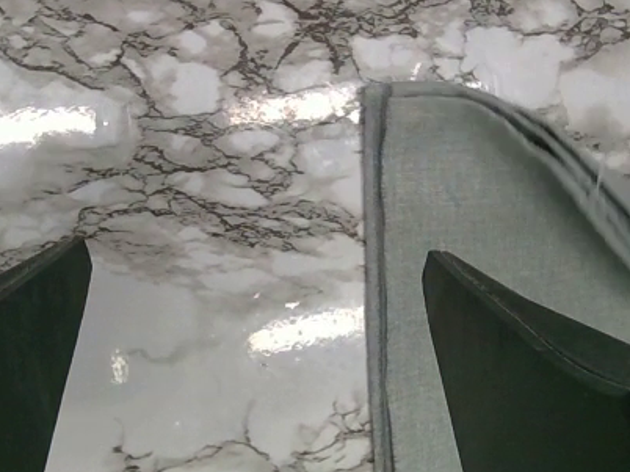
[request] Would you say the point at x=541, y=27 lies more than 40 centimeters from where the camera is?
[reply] No
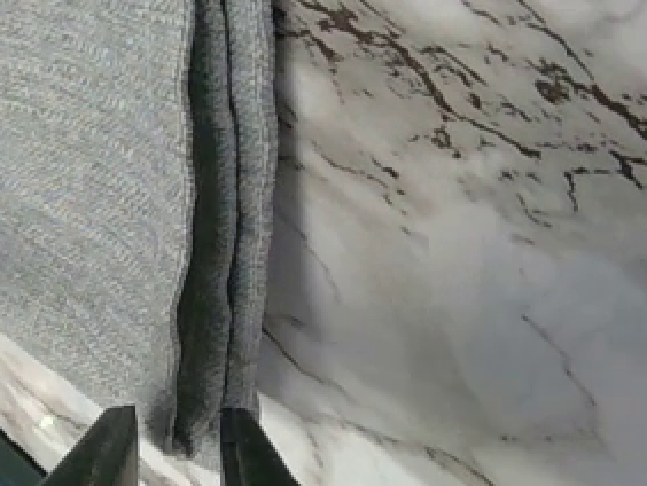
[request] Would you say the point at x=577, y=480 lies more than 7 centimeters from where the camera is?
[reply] Yes
